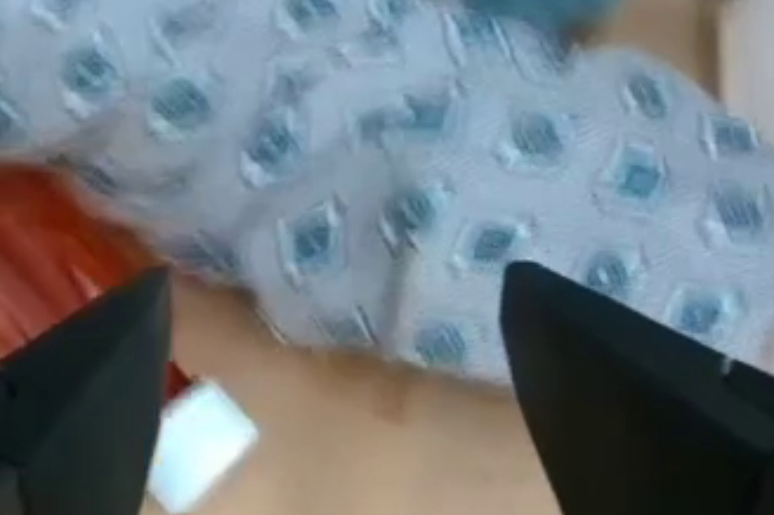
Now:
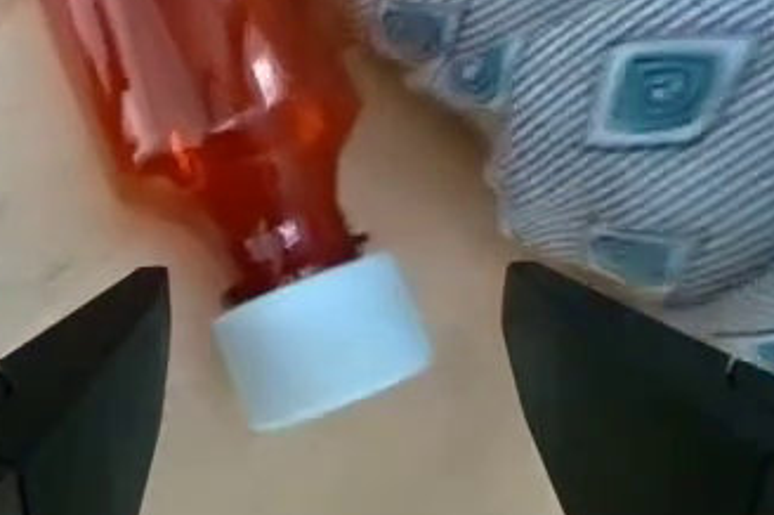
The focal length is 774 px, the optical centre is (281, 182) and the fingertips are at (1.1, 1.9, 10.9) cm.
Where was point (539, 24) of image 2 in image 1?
[246, 232]
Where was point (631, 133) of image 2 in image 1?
[310, 270]
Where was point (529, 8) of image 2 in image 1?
[238, 225]
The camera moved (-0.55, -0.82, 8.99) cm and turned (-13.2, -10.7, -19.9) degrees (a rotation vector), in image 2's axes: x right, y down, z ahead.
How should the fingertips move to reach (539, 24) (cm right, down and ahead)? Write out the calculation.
Match in image 1: (246, 232)
Lens distortion: small
With the camera's turn undone = (246, 232) rotated by (13.2, 10.7, 19.9) degrees = (406, 65)
Disparity in x = 406 - 539 = -133 px
Pixels from centre = 406 - 281 = 125 px
Depth = (focal length * move right - pixels from centre * move ahead) / disparity = (774 * (-0.55) - 125 * 8.99) / (-133) = (-425.7 - 1123.75) / (-133) = -1549.45 / (-133) = 11.7 cm
Right of the camera = (x - centre x) * depth / focal length = (539 - 281) * 11.7 / 774 = 3.9 cm
Down from the camera = (y - centre y) * depth / focal length = (24 - 182) * 11.7 / 774 = -2.4 cm
From the fingertips = (right, down, depth) - fingertips = (3.9, -2.4, 11.7) - (1.1, 1.9, 10.9) = (2.8, -4.3, 0.8) cm
Between the fingers? no
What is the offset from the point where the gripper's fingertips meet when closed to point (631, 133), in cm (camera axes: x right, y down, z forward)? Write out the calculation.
Match in image 1: (310, 270)
Lens distortion: small
With the camera's turn undone = (310, 270) rotated by (13.2, 10.7, 19.9) degrees = (454, 124)
Disparity in x = 454 - 631 = -177 px
Pixels from centre = 454 - 281 = 173 px
Depth = (focal length * move right - pixels from centre * move ahead) / disparity = (774 * (-0.55) - 173 * 8.99) / (-177) = (-425.7 - 1555.27) / (-177) = -1980.97 / (-177) = 11.2 cm
Right of the camera = (x - centre x) * depth / focal length = (631 - 281) * 11.2 / 774 = 5.1 cm
Down from the camera = (y - centre y) * depth / focal length = (133 - 182) * 11.2 / 774 = -0.7 cm
From the fingertips = (right, down, depth) - fingertips = (5.1, -0.7, 11.2) - (1.1, 1.9, 10.9) = (4.0, -2.6, 0.3) cm
Between the fingers? no
